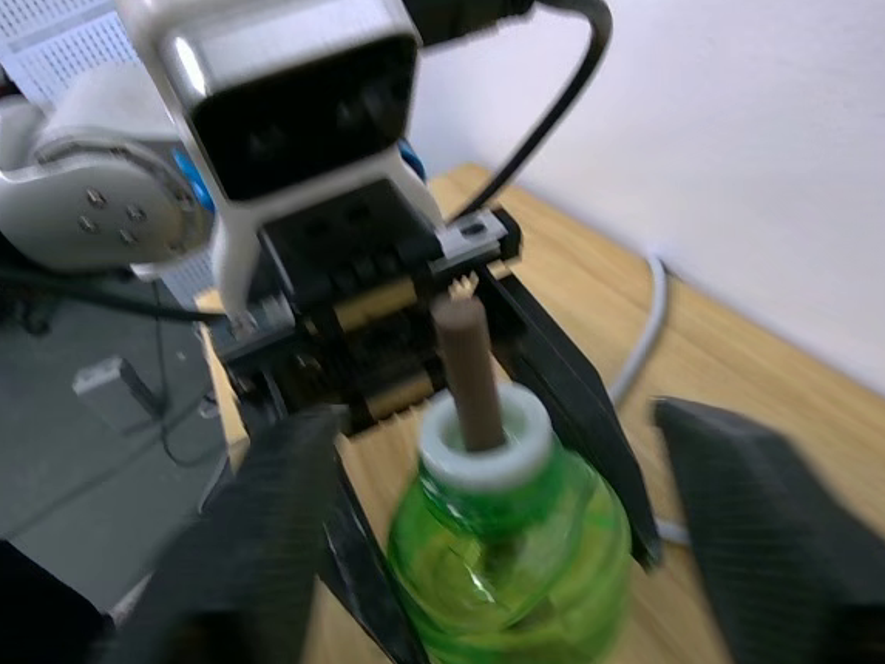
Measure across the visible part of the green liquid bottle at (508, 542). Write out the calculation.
True size ~ 4.6 cm
Endpoints: (402, 596), (610, 491)
Size in pixels = sqrt((610 - 402)**2 + (596 - 491)**2) = 233 px
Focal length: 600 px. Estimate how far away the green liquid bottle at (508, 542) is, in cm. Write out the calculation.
Distance from the camera = focal length * true size / size in pixels = 600 * 4.6 / 233 = 11.8 cm
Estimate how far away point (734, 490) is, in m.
0.077
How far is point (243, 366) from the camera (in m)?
0.144
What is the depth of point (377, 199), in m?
0.143
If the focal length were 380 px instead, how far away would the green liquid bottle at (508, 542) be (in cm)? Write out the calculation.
Distance from the camera = focal length * true size / size in pixels = 380 * 4.6 / 233 = 7.5 cm
